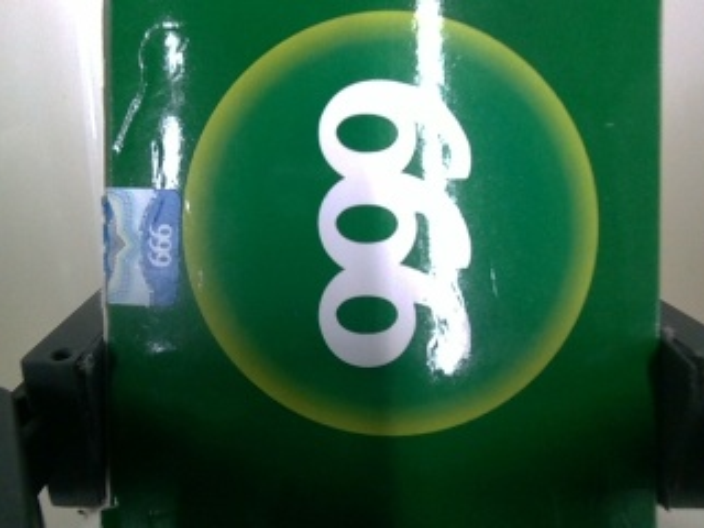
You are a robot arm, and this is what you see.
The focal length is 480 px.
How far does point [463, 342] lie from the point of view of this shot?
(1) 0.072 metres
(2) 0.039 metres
(1) 0.072 metres

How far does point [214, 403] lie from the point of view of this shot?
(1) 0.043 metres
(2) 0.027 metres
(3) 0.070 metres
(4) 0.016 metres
(3) 0.070 metres

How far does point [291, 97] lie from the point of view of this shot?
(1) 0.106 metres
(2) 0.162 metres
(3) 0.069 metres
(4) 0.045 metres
(3) 0.069 metres

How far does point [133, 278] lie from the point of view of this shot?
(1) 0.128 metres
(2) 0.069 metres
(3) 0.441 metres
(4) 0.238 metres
(2) 0.069 metres

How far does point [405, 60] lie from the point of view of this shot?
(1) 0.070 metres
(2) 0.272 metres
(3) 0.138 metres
(1) 0.070 metres

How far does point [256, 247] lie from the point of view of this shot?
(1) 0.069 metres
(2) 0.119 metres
(1) 0.069 metres

